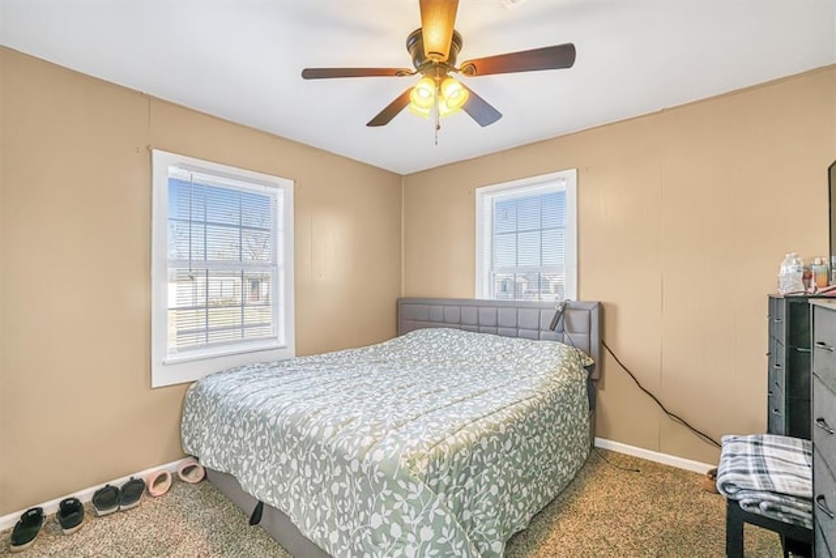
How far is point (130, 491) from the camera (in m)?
2.23
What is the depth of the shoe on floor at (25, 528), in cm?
190.0
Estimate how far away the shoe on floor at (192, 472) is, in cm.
254.7
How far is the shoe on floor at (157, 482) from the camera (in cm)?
238.6
